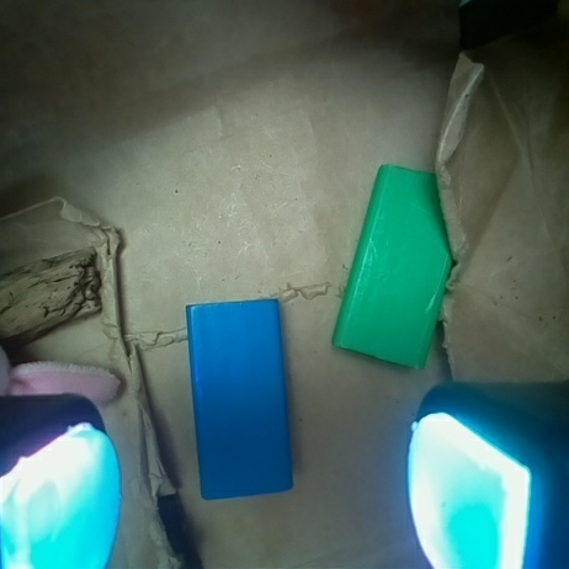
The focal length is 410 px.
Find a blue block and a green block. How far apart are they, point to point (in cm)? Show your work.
Blue block: at (237, 397), depth ≈ 12.6 cm
Green block: at (394, 267), depth ≈ 12.6 cm
Gap in the image plane ≈ 6.4 cm
Depth gap = 12.6 - 12.6 = 0.0 cm
Straight-line distance = √(gap in the image plane² + depth gap²) = √(6.4² + 0.0²) = 6.4 cm
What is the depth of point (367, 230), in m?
0.130
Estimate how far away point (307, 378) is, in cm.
14.2
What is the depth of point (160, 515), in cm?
12.8
